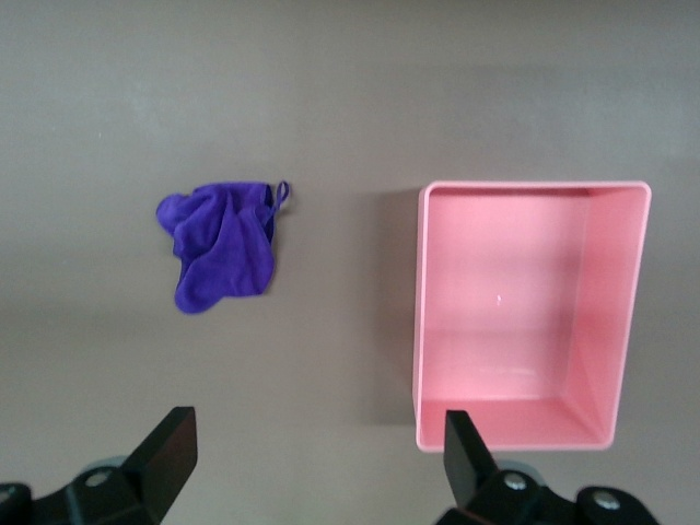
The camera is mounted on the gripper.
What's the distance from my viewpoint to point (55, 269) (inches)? Somewhere near 22.1 in.
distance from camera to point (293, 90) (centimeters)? About 51.2 cm.
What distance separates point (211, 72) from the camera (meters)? It's 0.507 m away.
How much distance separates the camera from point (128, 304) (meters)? It's 0.573 m away.
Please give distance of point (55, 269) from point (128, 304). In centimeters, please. The distance is about 10.5 cm.
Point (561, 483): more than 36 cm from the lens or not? yes
